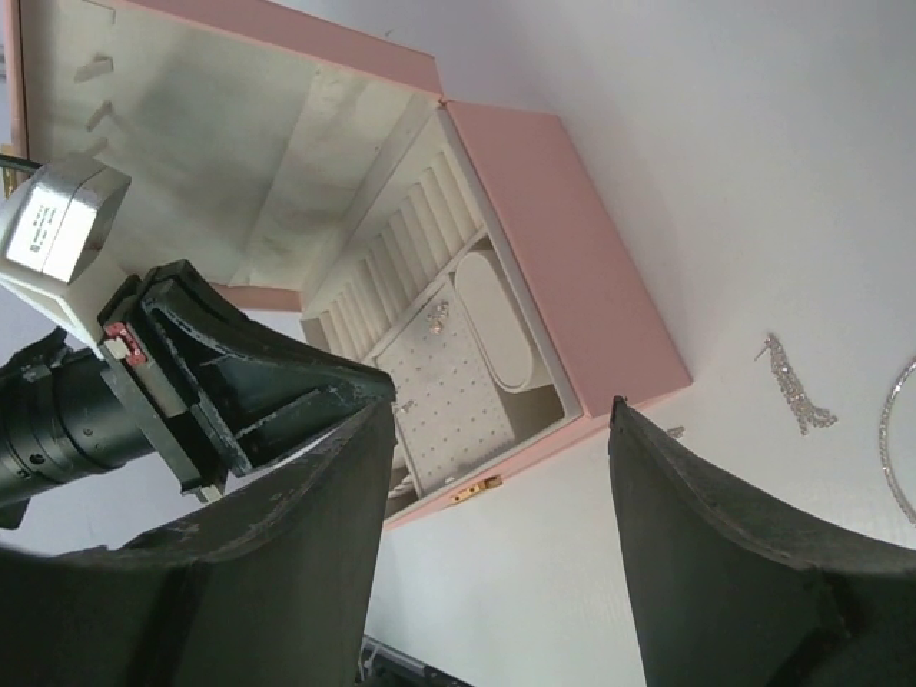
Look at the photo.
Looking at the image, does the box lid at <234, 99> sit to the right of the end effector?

no

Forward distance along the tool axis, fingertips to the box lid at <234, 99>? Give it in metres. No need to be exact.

That'd be 0.20 metres.

